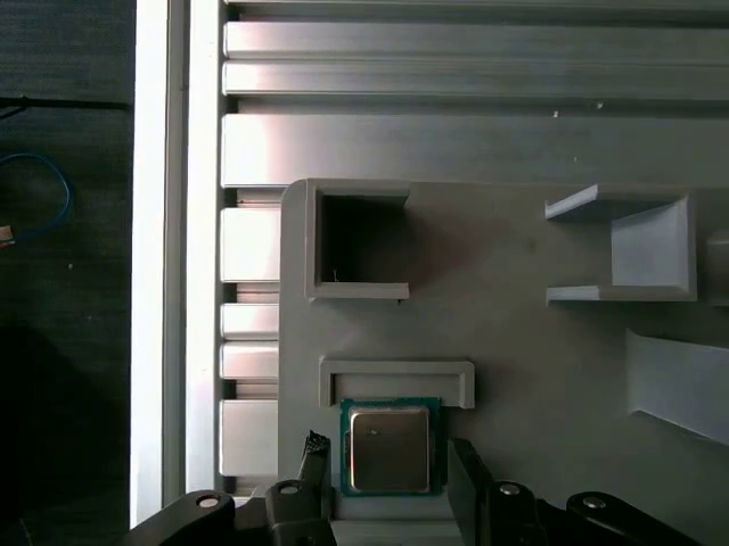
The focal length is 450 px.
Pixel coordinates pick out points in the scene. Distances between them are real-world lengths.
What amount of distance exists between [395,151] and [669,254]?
107mm

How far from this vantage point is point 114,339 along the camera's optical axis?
101.9 centimetres

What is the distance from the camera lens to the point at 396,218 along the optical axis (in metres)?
0.18

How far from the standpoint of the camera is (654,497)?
0.18 meters

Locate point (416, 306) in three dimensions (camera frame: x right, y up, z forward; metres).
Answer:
(0.021, -0.011, 0.181)

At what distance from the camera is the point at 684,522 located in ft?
0.59

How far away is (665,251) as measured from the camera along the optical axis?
15.3 centimetres

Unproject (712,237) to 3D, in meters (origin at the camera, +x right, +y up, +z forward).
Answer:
(0.144, 0.017, 0.185)

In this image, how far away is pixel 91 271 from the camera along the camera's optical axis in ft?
3.37

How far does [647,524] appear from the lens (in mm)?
98

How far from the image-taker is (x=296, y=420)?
178 millimetres

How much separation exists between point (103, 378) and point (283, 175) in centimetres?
103.4

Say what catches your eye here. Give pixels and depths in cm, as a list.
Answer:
- grey fixture plate (537,374): 18.1 cm
- ribbed table (456,148): 18.9 cm
- cpu (390,441): 16.6 cm

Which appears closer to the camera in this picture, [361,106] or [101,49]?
[361,106]

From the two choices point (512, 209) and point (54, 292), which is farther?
point (54, 292)

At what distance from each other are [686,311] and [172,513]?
198 mm

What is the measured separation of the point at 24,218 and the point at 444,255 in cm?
118.3

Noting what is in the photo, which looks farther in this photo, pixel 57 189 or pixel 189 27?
pixel 57 189
